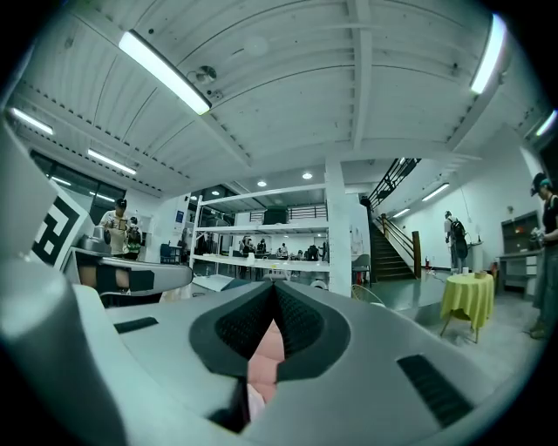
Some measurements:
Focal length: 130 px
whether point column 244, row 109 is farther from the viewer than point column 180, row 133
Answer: no
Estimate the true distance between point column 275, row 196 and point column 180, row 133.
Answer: About 1.90 m.
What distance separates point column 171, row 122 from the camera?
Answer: Maybe 1.38 m.
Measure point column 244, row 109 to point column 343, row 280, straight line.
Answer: Close to 2.40 m.
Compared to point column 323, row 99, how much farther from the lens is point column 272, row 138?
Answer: About 0.69 m further away.
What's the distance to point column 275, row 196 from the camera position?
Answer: Point column 275, row 196 sits about 1.63 m away.
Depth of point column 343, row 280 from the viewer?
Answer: Approximately 1.31 m.
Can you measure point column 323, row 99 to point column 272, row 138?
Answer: It comes to 0.94 m.
